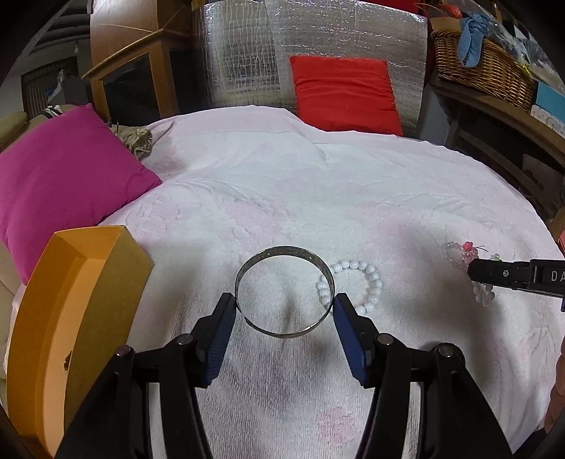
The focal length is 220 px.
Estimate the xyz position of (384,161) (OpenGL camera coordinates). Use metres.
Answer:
(0.206, 0.163, -0.383)

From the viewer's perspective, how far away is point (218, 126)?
474 mm

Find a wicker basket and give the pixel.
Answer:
(483, 74)

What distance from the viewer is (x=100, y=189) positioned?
0.961 ft

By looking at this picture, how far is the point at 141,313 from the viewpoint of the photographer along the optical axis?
0.175 meters

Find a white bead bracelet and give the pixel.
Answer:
[353,284]

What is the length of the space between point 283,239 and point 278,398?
0.165 m

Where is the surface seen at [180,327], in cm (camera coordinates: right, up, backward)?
(-9.1, -7.6, -16.8)

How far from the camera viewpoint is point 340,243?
0.768ft

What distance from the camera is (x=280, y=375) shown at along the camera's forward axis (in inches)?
5.52

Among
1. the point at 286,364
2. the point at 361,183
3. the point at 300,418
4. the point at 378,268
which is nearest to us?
the point at 300,418

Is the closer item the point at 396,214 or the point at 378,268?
the point at 378,268

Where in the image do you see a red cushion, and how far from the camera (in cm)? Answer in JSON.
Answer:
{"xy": [342, 91], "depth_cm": 62.4}

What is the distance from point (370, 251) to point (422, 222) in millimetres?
96

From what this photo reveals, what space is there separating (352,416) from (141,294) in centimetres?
22.4

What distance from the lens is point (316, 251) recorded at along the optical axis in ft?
0.753

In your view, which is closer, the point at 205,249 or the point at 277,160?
the point at 205,249

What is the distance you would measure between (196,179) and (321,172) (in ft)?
0.746

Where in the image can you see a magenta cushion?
[63,176]

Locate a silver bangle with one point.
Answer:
(284, 293)

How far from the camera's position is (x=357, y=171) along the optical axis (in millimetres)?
352

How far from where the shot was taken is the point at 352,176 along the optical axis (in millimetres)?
337

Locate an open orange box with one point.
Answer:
(70, 317)
